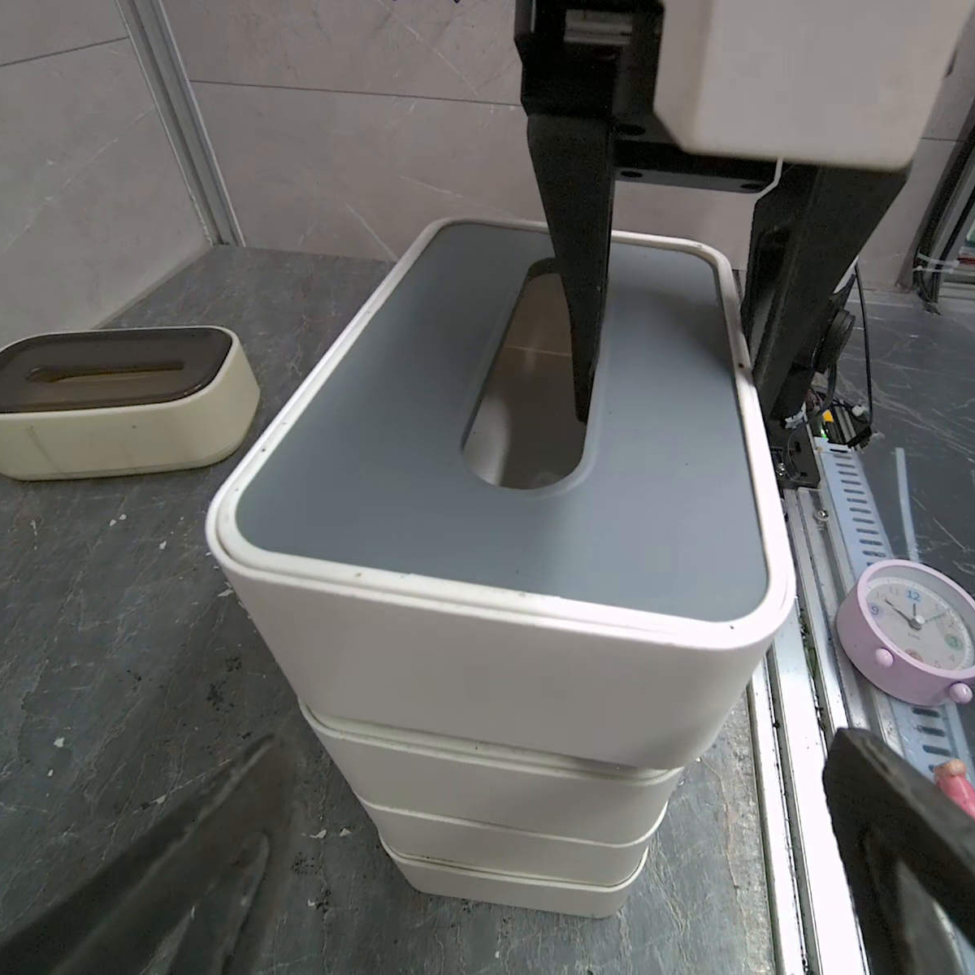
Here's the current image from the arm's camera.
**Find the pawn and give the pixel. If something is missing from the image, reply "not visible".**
not visible

**Relative to the gripper, how far over to the left or right is the top grey-lidded box seen at (377, 497)? [mm] Tell me briefly. If something is missing from the image, reply "not visible".**
Best guess: 40 mm left.

